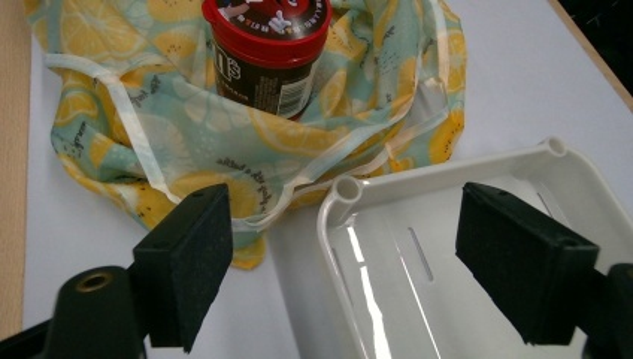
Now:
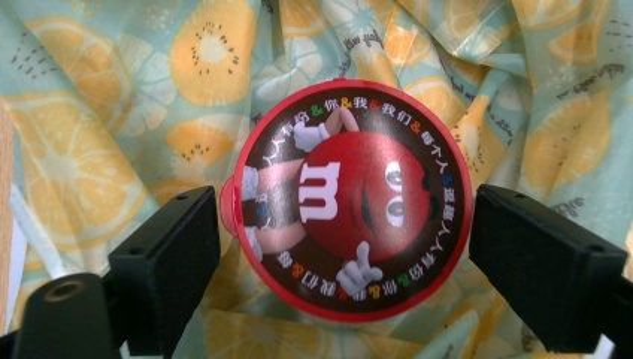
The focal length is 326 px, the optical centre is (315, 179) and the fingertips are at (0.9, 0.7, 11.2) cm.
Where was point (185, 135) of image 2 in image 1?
[163, 40]
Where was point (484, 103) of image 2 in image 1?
[347, 21]
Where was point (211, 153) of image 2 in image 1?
[182, 49]
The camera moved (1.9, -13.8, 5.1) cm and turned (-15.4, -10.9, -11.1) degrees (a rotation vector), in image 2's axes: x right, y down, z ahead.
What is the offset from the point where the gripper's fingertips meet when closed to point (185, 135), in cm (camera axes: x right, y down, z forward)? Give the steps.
Same point in image 1: (163, 40)
Lens distortion: small
Corrected for the turn = (163, 40) rotated by (15.4, 10.9, 11.1) degrees = (254, -91)
Shift in y = -91 − 135 = -226 px
Pixels from centre = -91 − 179 = -270 px
Depth = (focal length × move down − pixels from centre × move ahead) ÷ shift = (326 × (-13.8) − (-270) × 5.1) ÷ (-226) = (-4498.8 − (-1377)) ÷ (-226) = -3121.8 ÷ (-226) = 13.8 cm
Right of the camera = (x − centre x) × depth ÷ focal length = (185 − 315) × 13.8 ÷ 326 = -5.5 cm
Down from the camera = (y − centre y) × depth ÷ focal length = (135 − 179) × 13.8 ÷ 326 = -1.9 cm
Offset = (right, down, depth) − fingertips = (-5.5, -1.9, 13.8) − (0.9, 0.7, 11.2) = (-6.4, -2.6, 2.6) cm
Would closing now pinch that exact spot? no
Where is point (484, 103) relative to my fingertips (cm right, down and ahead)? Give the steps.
Same point in image 1: (347, 21)
Lens distortion: small
Corrected for the turn = (347, 21) rotated by (15.4, 10.9, 11.1) degrees = (473, -101)
Shift in y = -101 − 103 = -204 px
Pixels from centre = -101 − 179 = -280 px
Depth = (focal length × move down − pixels from centre × move ahead) ÷ shift = (326 × (-13.8) − (-280) × 5.1) ÷ (-204) = (-4498.8 − (-1428)) ÷ (-204) = -3070.8 ÷ (-204) = 15.1 cm
Right of the camera = (x − centre x) × depth ÷ focal length = (484 − 315) × 15.1 ÷ 326 = 7.8 cm
Down from the camera = (y − centre y) × depth ÷ focal length = (103 − 179) × 15.1 ÷ 326 = -3.5 cm
Offset = (right, down, depth) − fingertips = (7.8, -3.5, 15.1) − (0.9, 0.7, 11.2) = (6.9, -4.2, 3.9) cm
Would closing now pinch that exact spot? no
